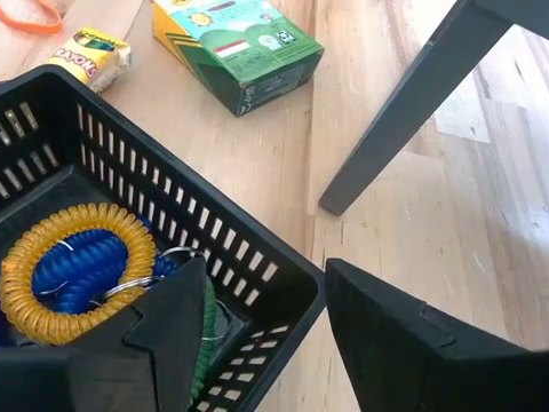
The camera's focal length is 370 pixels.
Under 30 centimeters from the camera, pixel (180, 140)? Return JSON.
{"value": true}
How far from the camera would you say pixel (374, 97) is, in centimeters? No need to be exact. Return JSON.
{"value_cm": 28}
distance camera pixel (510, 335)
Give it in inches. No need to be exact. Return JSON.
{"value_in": 8}
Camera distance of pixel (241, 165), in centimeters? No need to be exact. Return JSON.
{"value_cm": 22}
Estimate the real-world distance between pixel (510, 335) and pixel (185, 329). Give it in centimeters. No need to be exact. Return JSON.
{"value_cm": 20}
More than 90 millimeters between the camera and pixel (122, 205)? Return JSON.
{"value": true}
